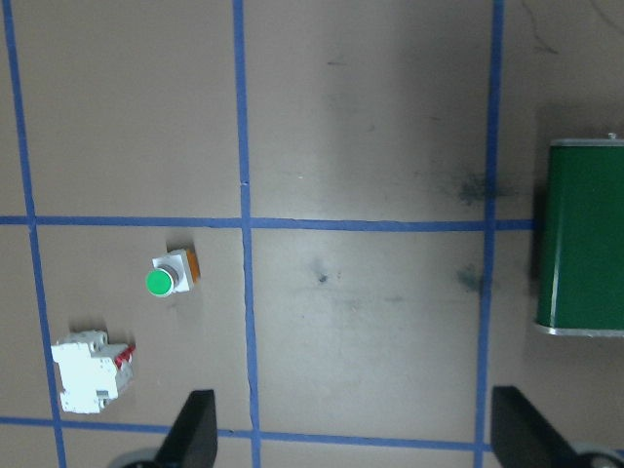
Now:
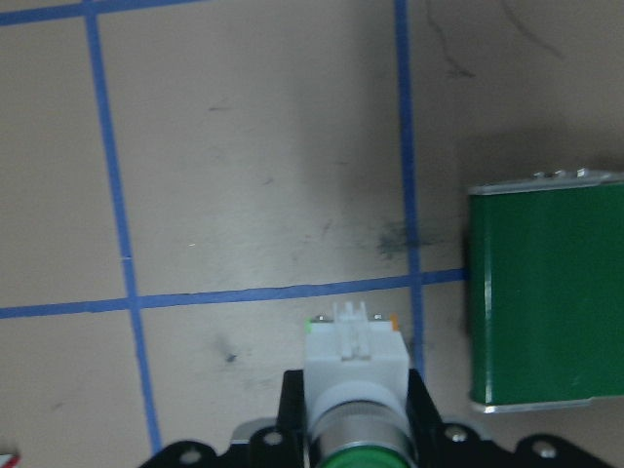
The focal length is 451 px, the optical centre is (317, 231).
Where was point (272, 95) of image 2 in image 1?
[384, 56]
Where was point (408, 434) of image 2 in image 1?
on the gripper
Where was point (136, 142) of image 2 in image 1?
[265, 88]
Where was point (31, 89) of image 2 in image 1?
[185, 37]
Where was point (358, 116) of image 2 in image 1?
[455, 79]
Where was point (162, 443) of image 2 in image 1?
[257, 347]
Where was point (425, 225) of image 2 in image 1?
[503, 178]
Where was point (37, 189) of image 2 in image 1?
[179, 121]
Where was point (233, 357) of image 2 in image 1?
[325, 278]
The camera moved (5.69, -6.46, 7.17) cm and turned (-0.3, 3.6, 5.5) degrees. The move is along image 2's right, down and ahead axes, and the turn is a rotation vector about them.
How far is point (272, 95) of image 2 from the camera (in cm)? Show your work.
Match in image 1: (384, 56)
Lens distortion: small
Corrected for the turn = (384, 56) rotated by (0.3, -3.6, -5.5) degrees = (338, 50)
Parallax in x = 338 − 272 = 66 px
Pixels from centre = 338 − 317 = 21 px
Depth = (focal length × move right − pixels from centre × move ahead) ÷ parallax = (451 × 5.69 − 21 × 7.17) ÷ 66 = (2566.19 − 150.57) ÷ 66 = 2415.62 ÷ 66 = 36.6 cm
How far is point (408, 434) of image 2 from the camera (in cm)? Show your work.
Match in image 1: it moves with the camera, so can't triangulate
Depth by eye ≈ 12.7 cm
